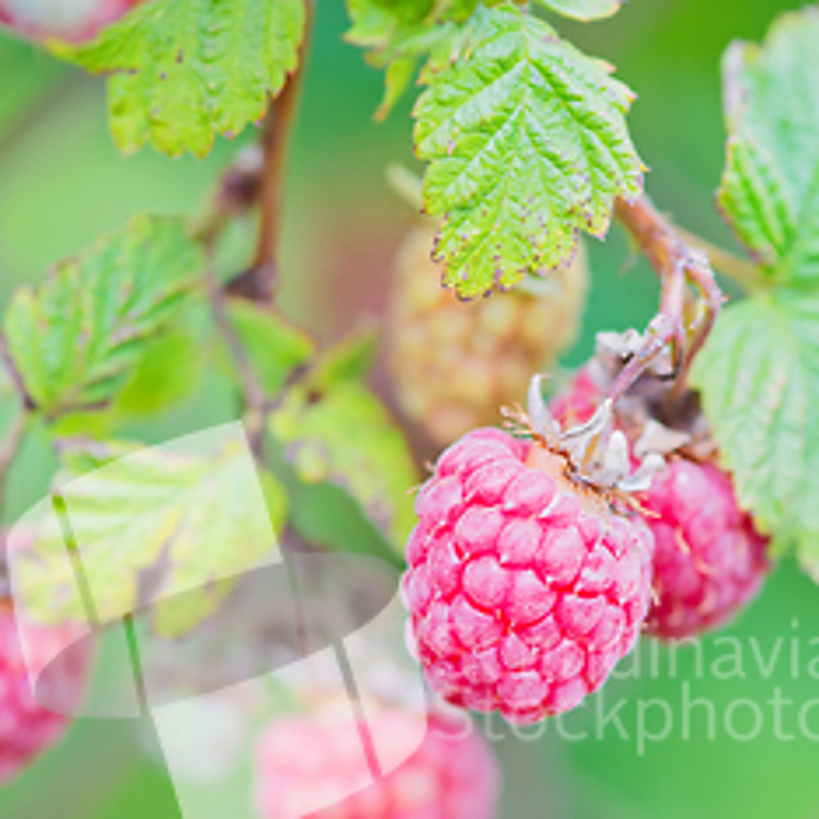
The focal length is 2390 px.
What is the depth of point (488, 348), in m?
0.200
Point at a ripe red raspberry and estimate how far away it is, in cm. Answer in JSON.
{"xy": [519, 579], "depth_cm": 16.6}
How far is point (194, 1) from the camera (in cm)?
16.6
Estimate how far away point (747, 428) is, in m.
0.175
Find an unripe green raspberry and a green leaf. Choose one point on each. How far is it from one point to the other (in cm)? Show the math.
Unripe green raspberry: at (474, 341), depth ≈ 20.0 cm
Green leaf: at (817, 425), depth ≈ 18.1 cm
Difference across the image ≈ 2.7 cm
Depth difference = 20.0 - 18.1 = 1.9 cm
Total distance = √(difference across the image² + depth difference²) = √(2.7² + 1.9²) = 3.3 cm
